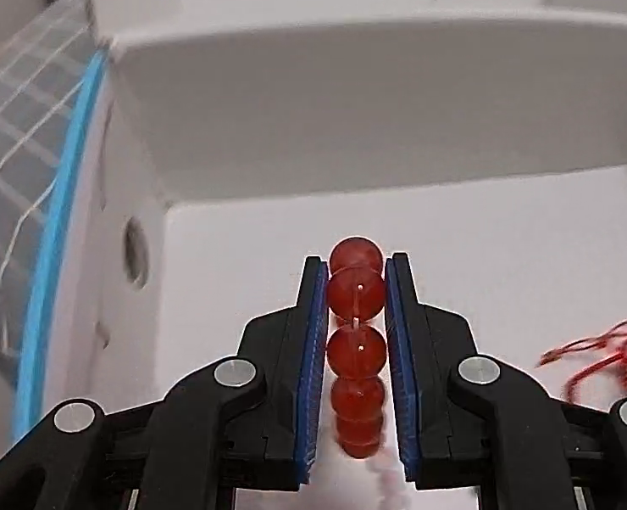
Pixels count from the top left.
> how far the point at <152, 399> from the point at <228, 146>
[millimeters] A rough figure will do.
The point at <228, 146> lies at a distance from the point at <152, 399> of about 138 millimeters.
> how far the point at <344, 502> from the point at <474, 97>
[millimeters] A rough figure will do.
The point at <474, 97> lies at a distance from the point at <344, 502> of about 213 millimeters.
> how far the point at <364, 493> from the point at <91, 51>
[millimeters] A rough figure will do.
The point at <91, 51> lies at a distance from the point at <364, 493> of about 367 millimeters.
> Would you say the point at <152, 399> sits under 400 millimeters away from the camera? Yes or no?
yes
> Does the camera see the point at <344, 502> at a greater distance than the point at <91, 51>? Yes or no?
no
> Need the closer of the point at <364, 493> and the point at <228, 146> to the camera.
Of the point at <364, 493> and the point at <228, 146>, the camera is closer to the point at <364, 493>.
